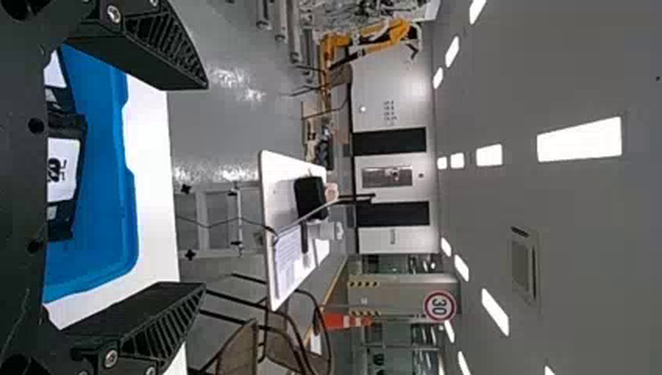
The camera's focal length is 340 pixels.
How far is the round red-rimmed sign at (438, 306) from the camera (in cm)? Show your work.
Actual size ≈ 43.8 cm
Opposite edges: (425, 306), (456, 306)
Size in the image = 456 - 425 = 31 px
Distance from the camera = focal length · actual size / size in the image = 340 · 43.8 / 31 = 480.4 cm
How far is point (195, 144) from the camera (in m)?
2.139
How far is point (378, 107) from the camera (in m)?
7.911
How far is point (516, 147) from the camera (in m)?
4.077
